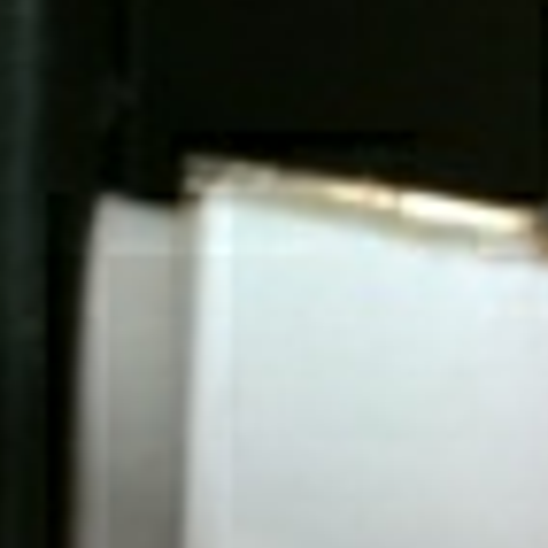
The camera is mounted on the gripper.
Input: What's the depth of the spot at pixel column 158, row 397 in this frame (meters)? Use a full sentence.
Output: The camera sees the spot at pixel column 158, row 397 at a depth of 0.061 m.
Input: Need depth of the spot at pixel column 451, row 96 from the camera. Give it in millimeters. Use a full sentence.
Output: Along the camera's viewing axis, the spot at pixel column 451, row 96 is 78 mm out.
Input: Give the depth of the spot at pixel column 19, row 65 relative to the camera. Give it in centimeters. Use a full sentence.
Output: The distance between the lens and the spot at pixel column 19, row 65 is 6.0 cm.
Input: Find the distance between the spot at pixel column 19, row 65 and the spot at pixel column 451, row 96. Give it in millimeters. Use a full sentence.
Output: Going straight from the spot at pixel column 19, row 65 to the spot at pixel column 451, row 96 covers 30 mm.
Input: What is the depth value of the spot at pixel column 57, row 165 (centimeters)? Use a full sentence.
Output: The estimated depth of the spot at pixel column 57, row 165 from the camera is 6.1 cm.
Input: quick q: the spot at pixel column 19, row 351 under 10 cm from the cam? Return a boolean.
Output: True
